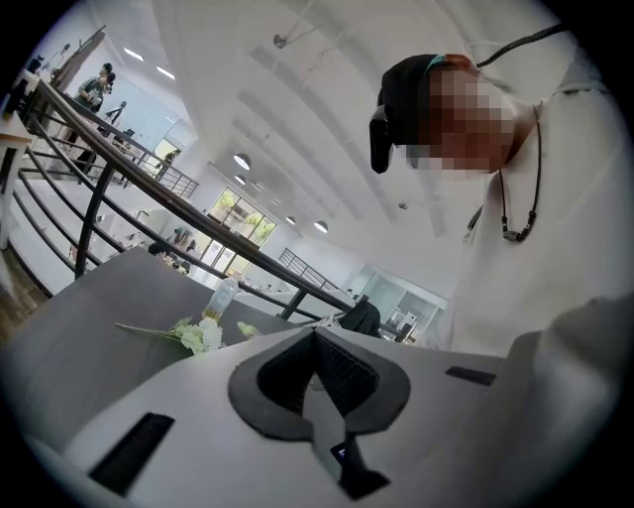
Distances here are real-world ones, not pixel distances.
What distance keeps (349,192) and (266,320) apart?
467.7 cm

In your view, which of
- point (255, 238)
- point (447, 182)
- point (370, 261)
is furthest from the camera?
point (255, 238)

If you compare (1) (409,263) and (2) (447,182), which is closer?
(2) (447,182)

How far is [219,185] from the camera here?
19.425 feet

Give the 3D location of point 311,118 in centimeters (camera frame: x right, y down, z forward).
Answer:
(-5.7, -305.3, 269.5)

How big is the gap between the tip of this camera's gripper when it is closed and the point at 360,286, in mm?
5961

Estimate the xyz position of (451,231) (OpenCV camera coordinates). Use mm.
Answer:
(3305, -545, 2858)

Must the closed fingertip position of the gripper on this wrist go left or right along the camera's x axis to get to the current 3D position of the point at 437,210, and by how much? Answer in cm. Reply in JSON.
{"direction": "right", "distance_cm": 271.8}

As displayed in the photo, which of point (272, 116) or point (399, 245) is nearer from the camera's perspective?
point (272, 116)

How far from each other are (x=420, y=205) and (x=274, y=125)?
431.1cm

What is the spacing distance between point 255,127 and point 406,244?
581.2cm

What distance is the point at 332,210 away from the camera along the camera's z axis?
6.03 metres

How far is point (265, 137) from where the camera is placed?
388.1cm

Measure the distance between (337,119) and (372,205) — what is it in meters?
2.65

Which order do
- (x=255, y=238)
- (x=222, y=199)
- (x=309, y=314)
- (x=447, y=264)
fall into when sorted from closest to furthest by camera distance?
(x=309, y=314), (x=447, y=264), (x=222, y=199), (x=255, y=238)

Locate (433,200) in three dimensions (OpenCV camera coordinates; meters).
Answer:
(2.487, -1.114, 2.552)

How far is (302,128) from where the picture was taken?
3.12 m

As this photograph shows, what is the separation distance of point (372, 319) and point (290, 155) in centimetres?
497.8

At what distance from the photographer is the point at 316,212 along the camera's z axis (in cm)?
691.2

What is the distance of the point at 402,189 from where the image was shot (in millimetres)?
3048

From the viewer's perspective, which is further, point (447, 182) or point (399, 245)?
point (399, 245)

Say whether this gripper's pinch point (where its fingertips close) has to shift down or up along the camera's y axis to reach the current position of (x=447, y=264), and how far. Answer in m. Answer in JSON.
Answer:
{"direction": "down", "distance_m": 0.197}

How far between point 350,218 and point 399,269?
3.04 m

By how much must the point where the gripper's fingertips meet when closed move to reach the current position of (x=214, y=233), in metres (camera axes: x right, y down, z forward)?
(-0.515, -0.158, 0.569)

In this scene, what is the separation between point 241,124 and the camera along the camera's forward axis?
3.64m

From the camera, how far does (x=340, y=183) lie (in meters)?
4.37

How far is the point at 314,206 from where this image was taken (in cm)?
646.7
